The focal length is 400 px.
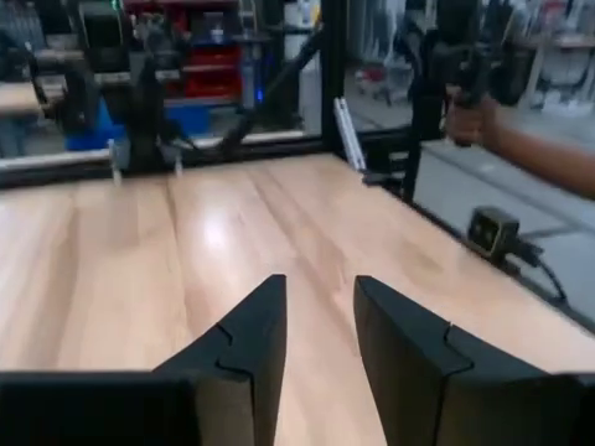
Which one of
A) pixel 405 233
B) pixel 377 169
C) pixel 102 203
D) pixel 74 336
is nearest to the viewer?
pixel 74 336

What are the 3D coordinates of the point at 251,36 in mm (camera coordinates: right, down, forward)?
(-457, -1830, 3928)

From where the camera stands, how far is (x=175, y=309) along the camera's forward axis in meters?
0.400

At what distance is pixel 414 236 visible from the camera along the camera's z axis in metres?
0.538

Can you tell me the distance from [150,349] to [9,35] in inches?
119.05

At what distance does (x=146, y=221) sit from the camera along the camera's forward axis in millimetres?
572

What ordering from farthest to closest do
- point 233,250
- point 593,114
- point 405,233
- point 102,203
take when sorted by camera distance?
point 593,114 > point 102,203 > point 405,233 > point 233,250

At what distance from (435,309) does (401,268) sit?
7.6 cm

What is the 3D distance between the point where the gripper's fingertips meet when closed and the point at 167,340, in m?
0.296

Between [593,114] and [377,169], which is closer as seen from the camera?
[377,169]

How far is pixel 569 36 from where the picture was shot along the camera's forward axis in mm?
4171

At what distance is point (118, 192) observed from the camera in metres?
0.663

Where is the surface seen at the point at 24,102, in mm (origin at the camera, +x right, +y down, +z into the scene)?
(-1258, -556, 1799)

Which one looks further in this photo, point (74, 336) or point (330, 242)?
point (330, 242)

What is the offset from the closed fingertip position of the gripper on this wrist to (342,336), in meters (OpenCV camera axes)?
(0.034, 0.084, 0.259)

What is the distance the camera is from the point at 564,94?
4.446 metres

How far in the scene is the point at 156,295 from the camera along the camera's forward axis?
42.1 cm

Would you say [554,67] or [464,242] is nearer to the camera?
[464,242]

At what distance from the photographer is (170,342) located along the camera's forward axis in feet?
1.179

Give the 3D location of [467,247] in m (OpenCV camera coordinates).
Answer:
(0.214, 0.030, 0.509)

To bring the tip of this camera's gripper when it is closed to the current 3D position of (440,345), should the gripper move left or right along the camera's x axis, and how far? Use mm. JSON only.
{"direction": "right", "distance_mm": 17}

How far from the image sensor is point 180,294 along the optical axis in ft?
1.390

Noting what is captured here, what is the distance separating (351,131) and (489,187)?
8.191 ft

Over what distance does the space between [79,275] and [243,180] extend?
335mm

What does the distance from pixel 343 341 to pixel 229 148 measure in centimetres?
52.4

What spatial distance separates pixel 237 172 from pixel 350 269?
0.361m

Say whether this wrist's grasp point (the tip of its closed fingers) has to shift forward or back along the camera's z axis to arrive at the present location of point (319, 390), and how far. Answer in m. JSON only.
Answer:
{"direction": "forward", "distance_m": 0.206}
